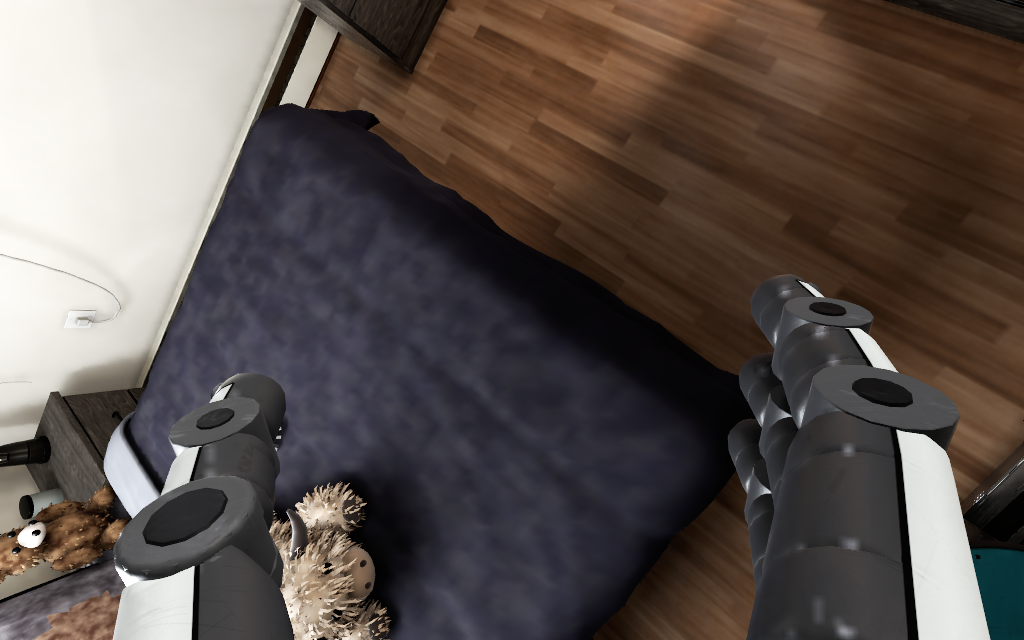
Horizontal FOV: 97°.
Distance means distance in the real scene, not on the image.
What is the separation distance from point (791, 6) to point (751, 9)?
0.320 feet

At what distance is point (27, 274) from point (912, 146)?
2.751 meters

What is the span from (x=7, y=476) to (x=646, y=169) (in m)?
2.793

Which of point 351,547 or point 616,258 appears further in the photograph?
point 616,258

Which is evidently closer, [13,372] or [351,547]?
[351,547]

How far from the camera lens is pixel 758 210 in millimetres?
1261

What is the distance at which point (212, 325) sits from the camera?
1266 mm

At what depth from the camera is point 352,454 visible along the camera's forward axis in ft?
3.439

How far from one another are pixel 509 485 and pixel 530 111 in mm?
1229

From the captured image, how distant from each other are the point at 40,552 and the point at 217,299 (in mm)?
928

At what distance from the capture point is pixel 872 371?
0.074 meters

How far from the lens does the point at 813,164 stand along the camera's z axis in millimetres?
1208

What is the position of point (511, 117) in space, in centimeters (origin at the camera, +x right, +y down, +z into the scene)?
(-0.2, -70.2, 158.0)

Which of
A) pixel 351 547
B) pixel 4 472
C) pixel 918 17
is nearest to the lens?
pixel 351 547

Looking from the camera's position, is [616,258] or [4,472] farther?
[4,472]

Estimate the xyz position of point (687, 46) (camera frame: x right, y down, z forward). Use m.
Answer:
(0.516, -0.804, 1.342)

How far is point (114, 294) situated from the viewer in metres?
1.870

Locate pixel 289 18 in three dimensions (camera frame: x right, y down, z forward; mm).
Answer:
(-858, -1163, 1760)

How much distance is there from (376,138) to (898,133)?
4.540 ft

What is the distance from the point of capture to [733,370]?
1.285 metres

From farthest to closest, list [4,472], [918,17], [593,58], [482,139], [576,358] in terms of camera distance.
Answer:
[4,472] > [482,139] > [593,58] > [918,17] > [576,358]

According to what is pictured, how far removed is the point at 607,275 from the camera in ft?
4.712

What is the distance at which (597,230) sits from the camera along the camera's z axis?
4.759 feet
